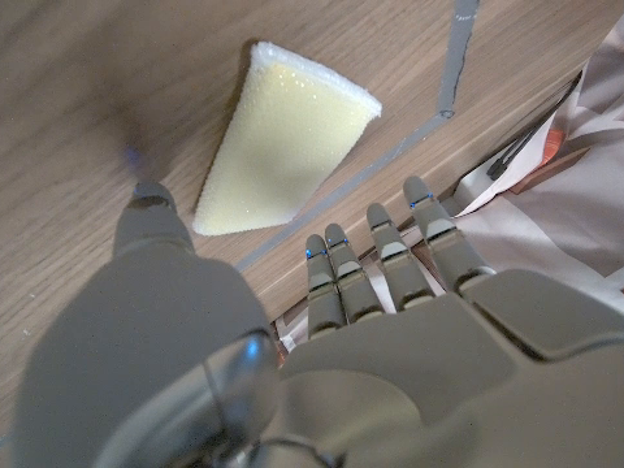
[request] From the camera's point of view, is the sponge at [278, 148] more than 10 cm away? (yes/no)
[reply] Yes.
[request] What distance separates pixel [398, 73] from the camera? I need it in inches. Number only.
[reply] 6.8
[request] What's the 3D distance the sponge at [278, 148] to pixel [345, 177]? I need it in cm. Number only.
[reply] 10.0
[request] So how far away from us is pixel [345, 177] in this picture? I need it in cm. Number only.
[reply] 23.7
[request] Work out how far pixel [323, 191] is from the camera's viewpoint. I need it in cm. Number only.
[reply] 23.9
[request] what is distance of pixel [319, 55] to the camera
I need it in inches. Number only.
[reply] 5.3
